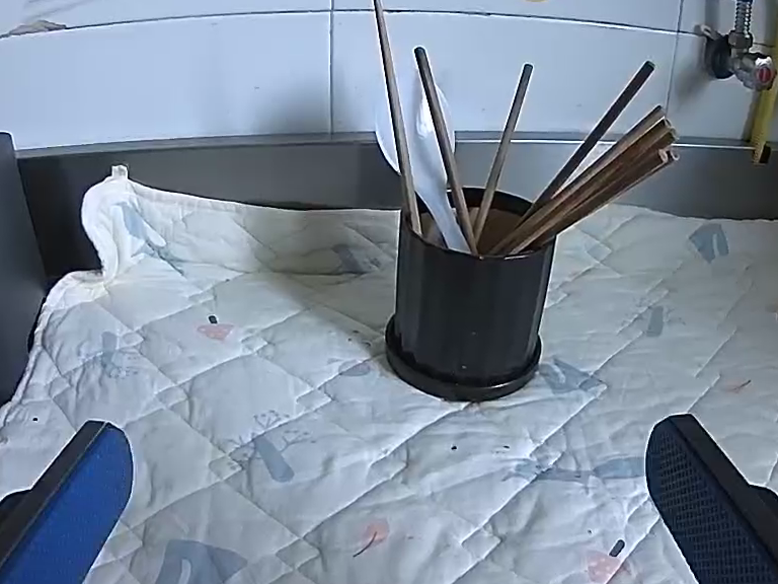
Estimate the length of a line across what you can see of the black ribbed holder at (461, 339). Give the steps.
Real size ≈ 9.6 cm
Edges: (396, 303), (539, 321)
Size in pixels = √((539 - 396)² + (321 - 303)²) = 144 px
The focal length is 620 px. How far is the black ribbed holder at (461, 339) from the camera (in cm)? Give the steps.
Distance = focal length × real size / size in pixels = 620 × 9.6 / 144 = 41.3 cm
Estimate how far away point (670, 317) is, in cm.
50.0
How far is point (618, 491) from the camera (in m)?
0.336
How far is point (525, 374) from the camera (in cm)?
42.1
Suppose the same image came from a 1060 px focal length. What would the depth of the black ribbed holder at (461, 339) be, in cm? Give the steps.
Distance = focal length × real size / size in pixels = 1060 × 9.6 / 144 = 70.7 cm
